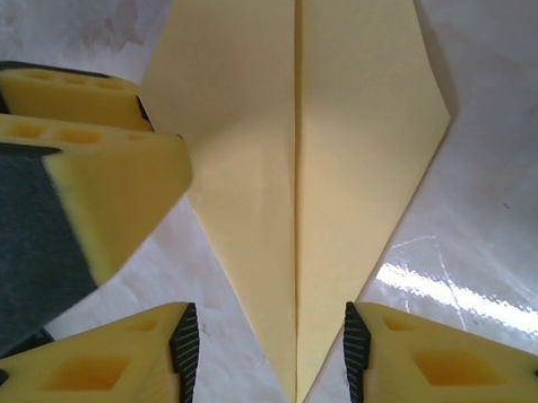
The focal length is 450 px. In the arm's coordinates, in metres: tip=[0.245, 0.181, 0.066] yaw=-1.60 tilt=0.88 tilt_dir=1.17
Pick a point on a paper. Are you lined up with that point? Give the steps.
Paper: pixel (297, 106)
Going straight down, the gripper lands at: (415, 253)
Gap right in the image ≈ -0.047 m
Gap up in the image ≈ 0.042 m
Image right, in the arm's axes = (cos(yaw), sin(yaw)) = (cos(-1.60), sin(-1.60)) = (-0.029, -1.000)
Image up, in the arm's axes = (-sin(yaw), cos(yaw)) = (1.000, -0.029)
Move = gap right × image right + gap up × image up = -0.047 × (-0.029, -1.000) + 0.042 × (1.000, -0.029) = (0.043, 0.046) m
New position = tip + move = (0.245, 0.181) + (0.043, 0.046) = (0.288, 0.227) m
Distance to move = √(0.043² + 0.046²) = 0.063 m
Lined up (within 0.02 m)? 0.063 ≥ 0.02, so no
